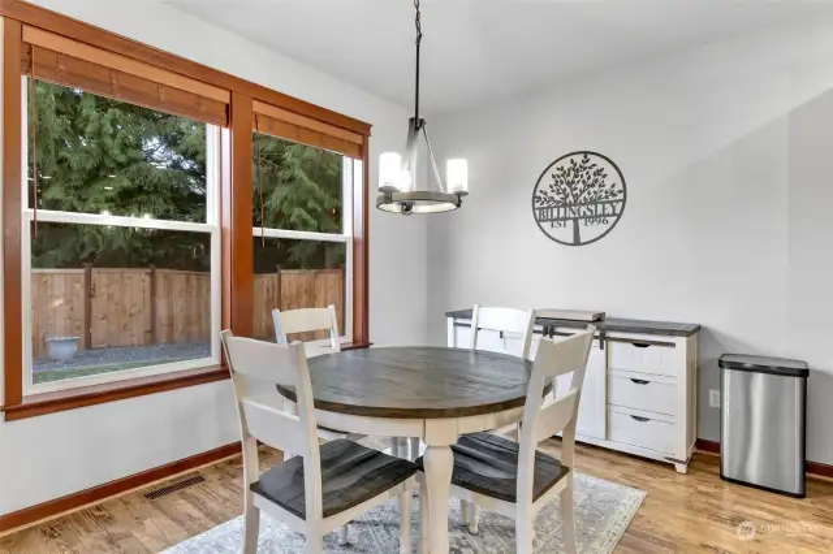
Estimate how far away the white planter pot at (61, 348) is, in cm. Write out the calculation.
Edges: (46, 340), (80, 340)
True size ≈ 16.8 cm
Apparent size = 80 - 46 = 34 px
Focal length ≈ 470 px
Depth = focal length × true size / apparent size = 470 × 16.8 / 34 = 232.2 cm
